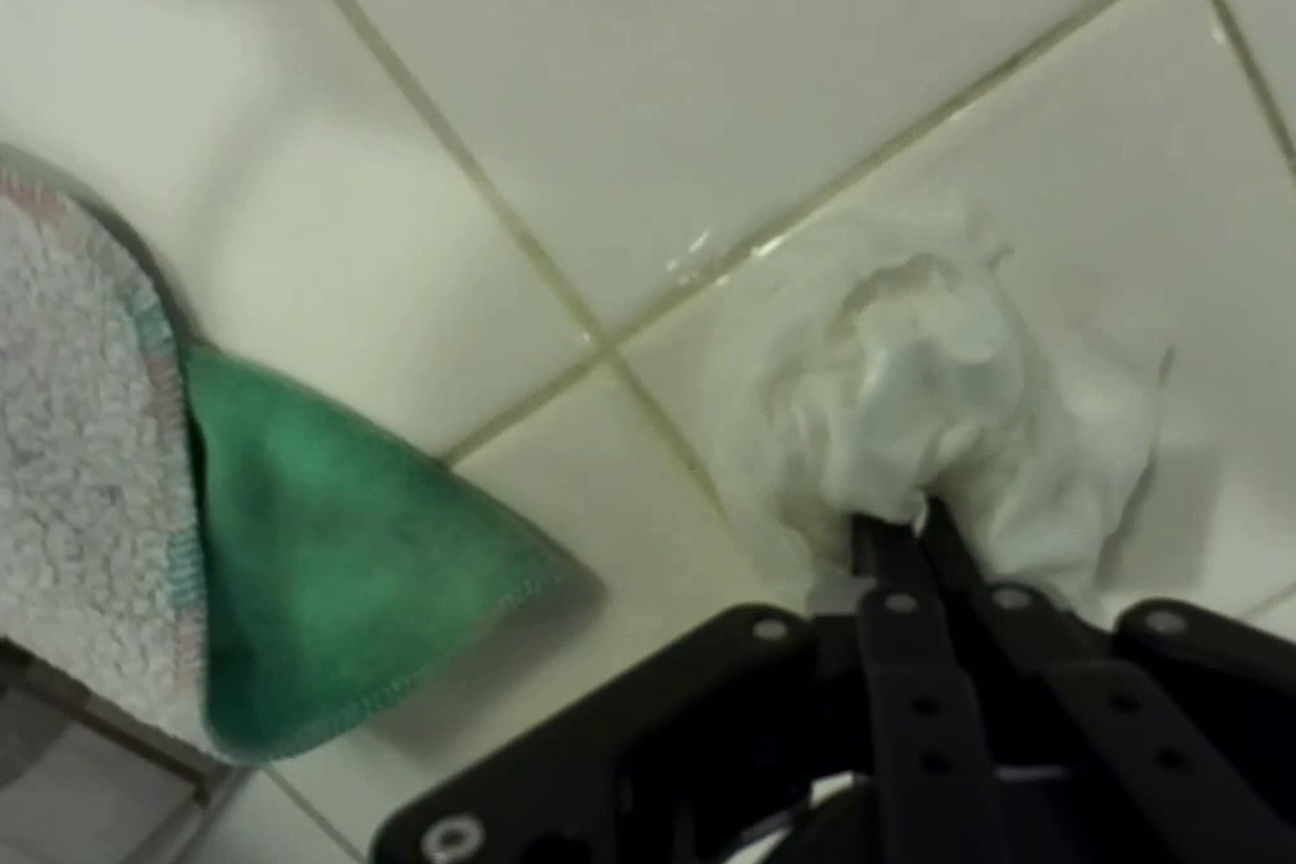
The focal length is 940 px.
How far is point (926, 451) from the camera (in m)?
0.155
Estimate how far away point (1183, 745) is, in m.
0.092
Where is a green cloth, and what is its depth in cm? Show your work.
Location: (349, 558)
Opposite edges: (203, 554), (538, 531)
Size in the image = sqrt((538 - 203)**2 + (554 - 531)**2) = 336 px
True size ~ 5.4 cm
Depth = focal length * true size / size in the image = 940 * 5.4 / 336 = 15.1 cm
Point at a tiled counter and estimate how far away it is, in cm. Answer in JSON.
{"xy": [1272, 223], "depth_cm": 15.6}
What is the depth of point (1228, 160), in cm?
15.2
